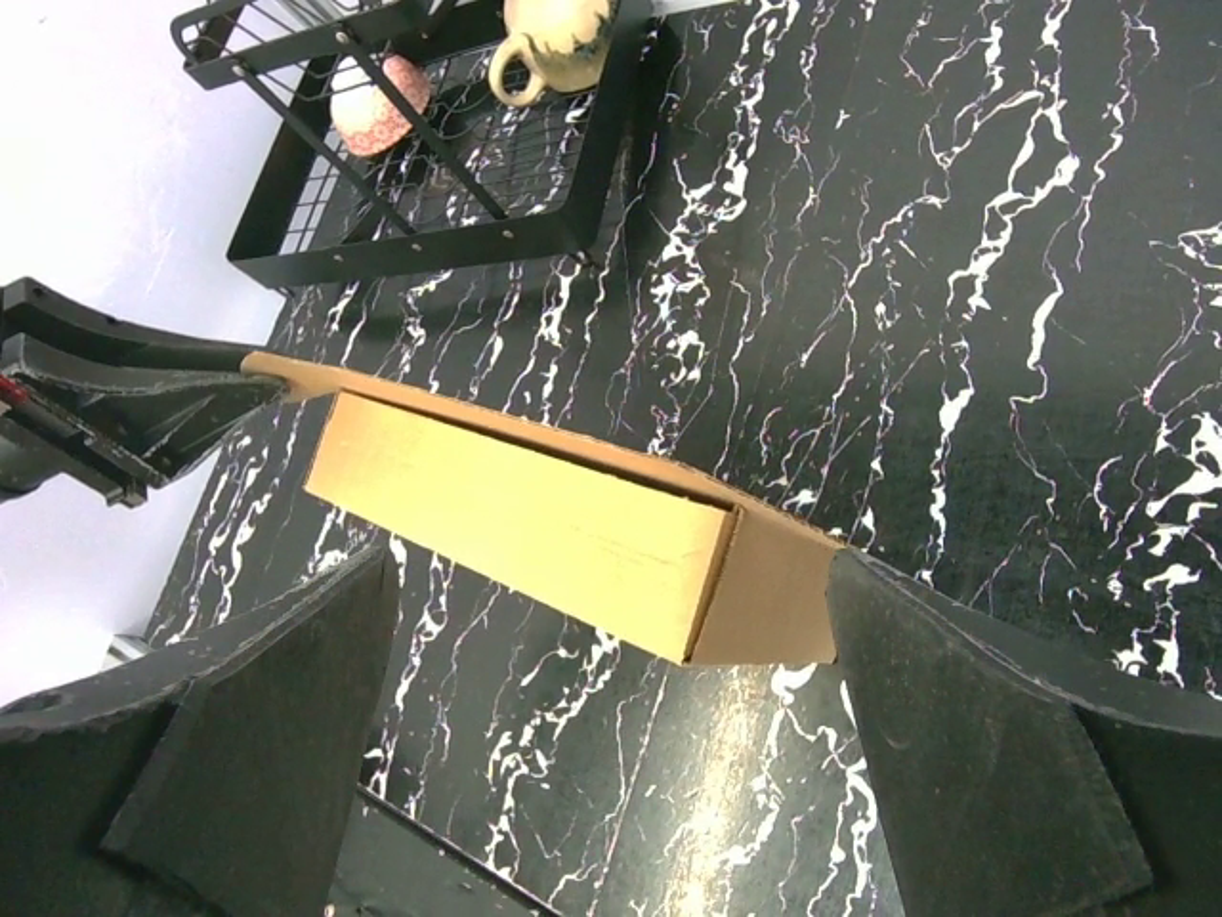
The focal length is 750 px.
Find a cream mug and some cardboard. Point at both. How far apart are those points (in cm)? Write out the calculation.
Cream mug: pixel (558, 37), depth ~ 61.9 cm
Cardboard: pixel (625, 539), depth ~ 29.6 cm
Gap across the image ~ 39.0 cm
Depth gap = 61.9 - 29.6 = 32.3 cm
Distance = sqrt(gap across the image**2 + depth gap**2) = sqrt(39.0**2 + 32.3**2) = 50.6 cm
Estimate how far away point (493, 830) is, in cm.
49.7
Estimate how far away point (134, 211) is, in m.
0.728
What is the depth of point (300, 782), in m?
0.103
